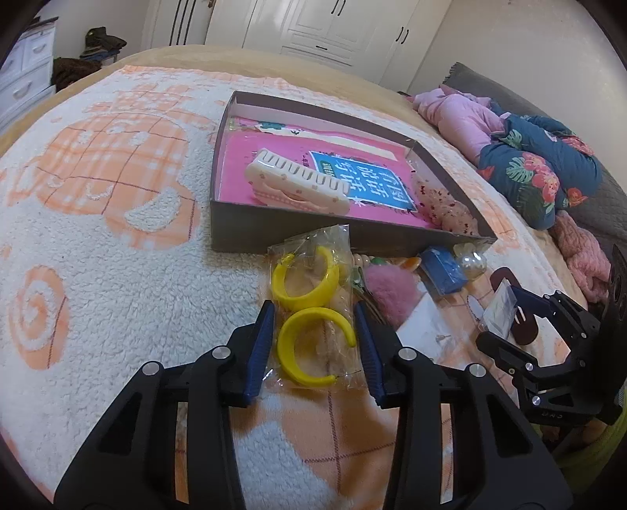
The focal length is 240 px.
Query: How much distance separates the camera from the pink pompom? No need to be exact. If something is missing from the image, reply 'null'.
Result: 13cm, roughly.
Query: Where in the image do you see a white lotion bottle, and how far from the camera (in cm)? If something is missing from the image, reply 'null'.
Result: null
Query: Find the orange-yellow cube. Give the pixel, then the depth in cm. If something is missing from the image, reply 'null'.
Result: null
Query: What's the camera's distance to pixel (410, 368)? No need to be exact.
Result: Roughly 7cm.
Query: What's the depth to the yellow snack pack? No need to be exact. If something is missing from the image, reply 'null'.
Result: null
Query: At which pixel can you see a white hair clip, and how far away, in cm? If something is missing from the image, reply 'null'.
Result: (298, 184), 15cm
